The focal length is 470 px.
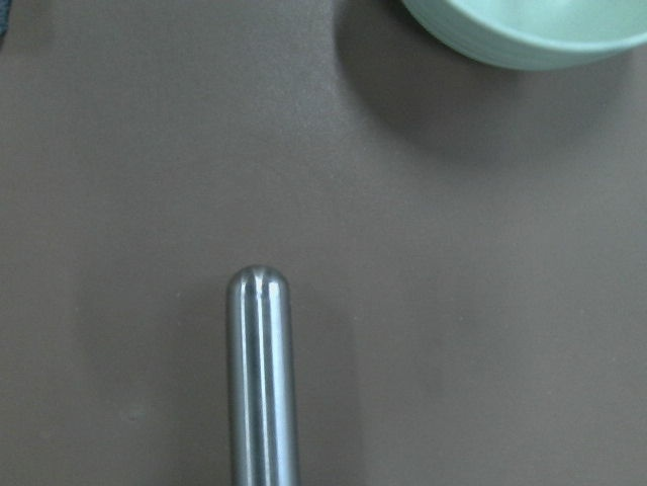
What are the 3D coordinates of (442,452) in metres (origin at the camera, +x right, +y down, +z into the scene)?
(0.050, 0.088, 0.195)

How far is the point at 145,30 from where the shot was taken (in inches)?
7.94

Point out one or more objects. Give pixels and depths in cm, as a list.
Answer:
- steel rod (260, 385): 17.0 cm

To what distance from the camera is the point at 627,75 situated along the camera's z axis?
217 millimetres

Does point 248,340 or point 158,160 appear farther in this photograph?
point 158,160

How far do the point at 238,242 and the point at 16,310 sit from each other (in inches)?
3.64

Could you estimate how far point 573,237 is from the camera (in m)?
0.208

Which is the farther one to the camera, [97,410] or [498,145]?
[498,145]

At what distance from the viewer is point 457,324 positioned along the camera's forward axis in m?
0.200

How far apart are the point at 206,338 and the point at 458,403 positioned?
109 millimetres

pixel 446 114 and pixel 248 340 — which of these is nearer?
pixel 248 340

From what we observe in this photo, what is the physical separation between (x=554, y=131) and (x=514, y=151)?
2.2 cm

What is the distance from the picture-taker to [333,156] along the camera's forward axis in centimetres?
20.3

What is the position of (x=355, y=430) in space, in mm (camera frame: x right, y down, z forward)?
(13, 78, 193)

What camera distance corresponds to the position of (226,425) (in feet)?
0.619

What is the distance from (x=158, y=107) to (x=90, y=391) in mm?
120

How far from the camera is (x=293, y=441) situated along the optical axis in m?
0.173

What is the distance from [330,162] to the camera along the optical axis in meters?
0.202
